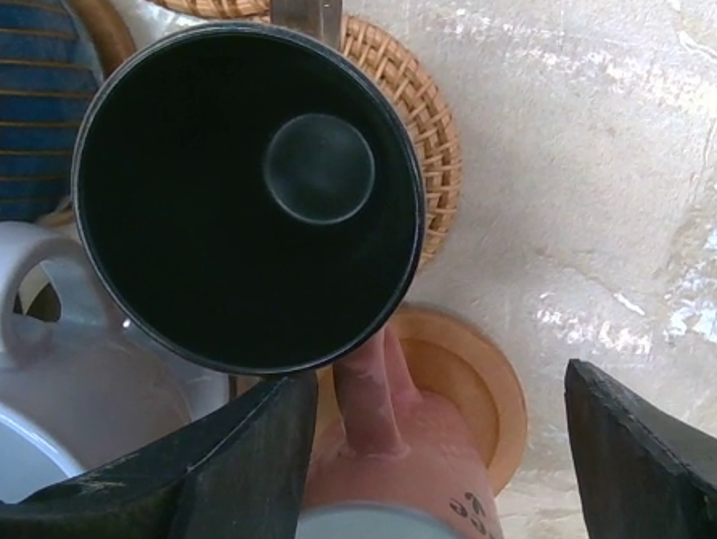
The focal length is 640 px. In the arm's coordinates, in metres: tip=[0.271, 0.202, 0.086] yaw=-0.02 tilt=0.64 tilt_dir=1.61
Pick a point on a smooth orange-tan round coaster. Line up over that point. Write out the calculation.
Smooth orange-tan round coaster: at (455, 362)
Where the gripper would land: (450, 301)
Offset right in the picture ≈ 0.002 m
Offset up in the picture ≈ -0.021 m
Picture right, in the arm's axes = (cos(yaw), sin(yaw)) = (cos(-0.02), sin(-0.02)) = (1.000, -0.020)
Picture up, in the arm's axes = (-sin(yaw), cos(yaw)) = (0.020, 1.000)
Move = offset right · picture right + offset up · picture up = 0.002 · (1.000, -0.020) + (-0.021) · (0.020, 1.000) = (0.002, -0.021) m
Target = tip + move = (0.271, 0.202) + (0.002, -0.021) = (0.273, 0.181) m
Distance to move = √(0.002² + (-0.021)²) = 0.021 m
Lined up before the move (within 0.02 m)? 0.021 ≥ 0.02, so no
